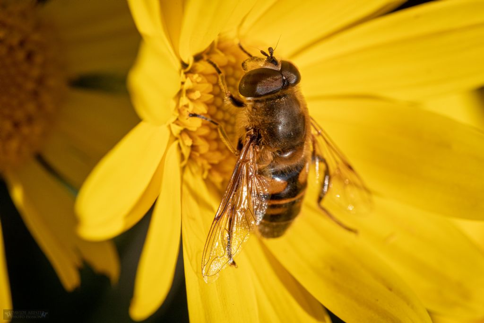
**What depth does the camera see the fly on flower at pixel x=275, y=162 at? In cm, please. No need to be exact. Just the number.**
6

